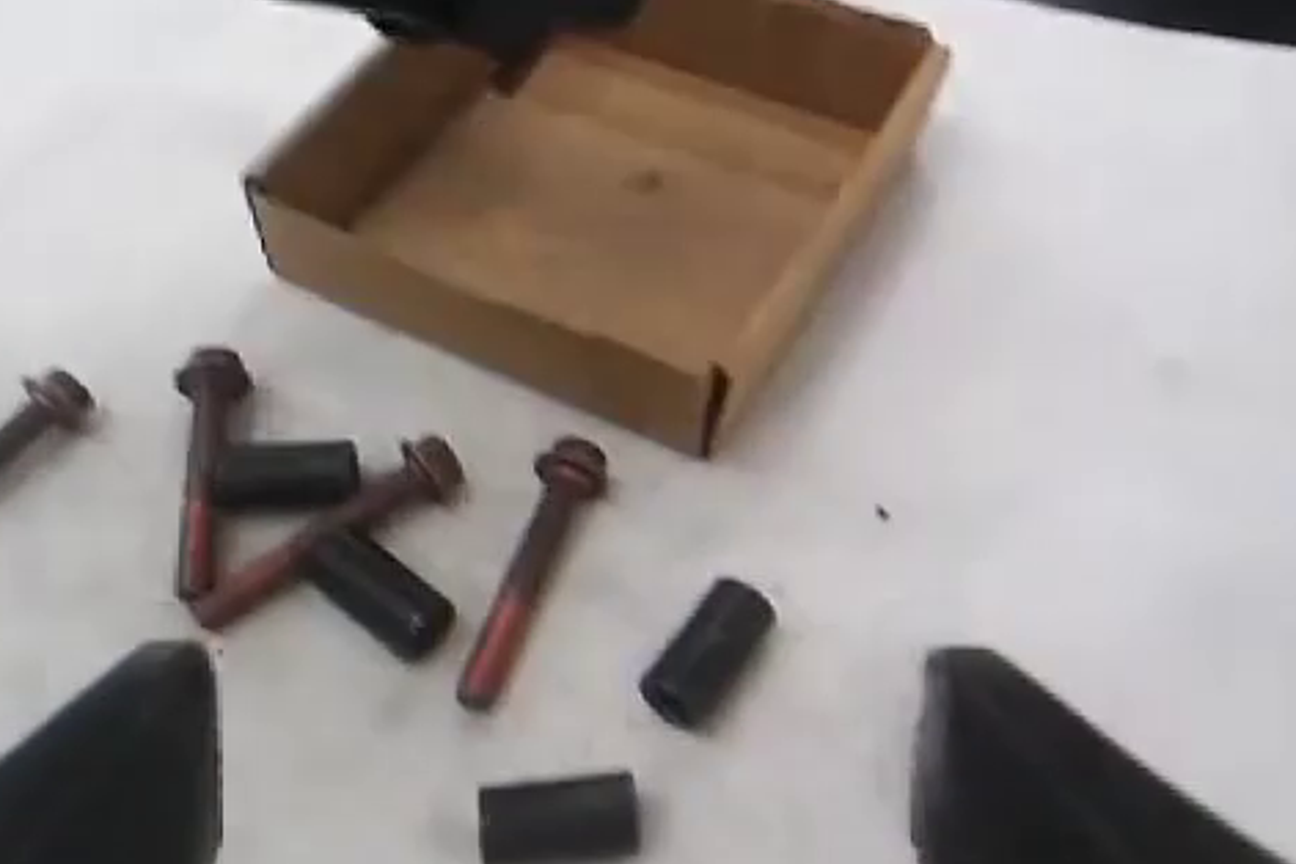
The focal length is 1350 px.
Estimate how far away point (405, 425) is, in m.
0.365
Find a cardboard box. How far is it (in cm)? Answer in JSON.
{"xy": [620, 235], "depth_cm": 40.9}
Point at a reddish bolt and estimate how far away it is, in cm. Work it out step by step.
Location: (430, 477)
Edges: (193, 604), (455, 457)
Size in pixels = √((455 - 193)² + (604 - 457)²) = 300 px
Actual size ≈ 7.2 cm
Distance from the camera = focal length × actual size / size in pixels = 1350 × 7.2 / 300 = 32.4 cm
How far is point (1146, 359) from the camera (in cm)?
37.7
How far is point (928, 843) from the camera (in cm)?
11.7
